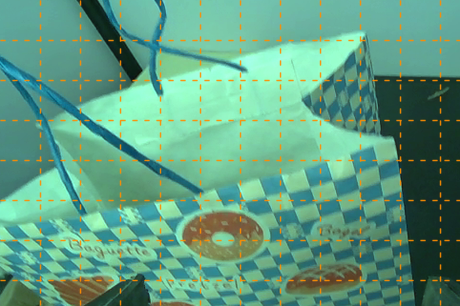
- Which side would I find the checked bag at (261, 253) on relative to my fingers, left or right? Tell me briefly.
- Hmm, left.
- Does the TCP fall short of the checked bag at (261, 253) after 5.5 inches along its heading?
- no
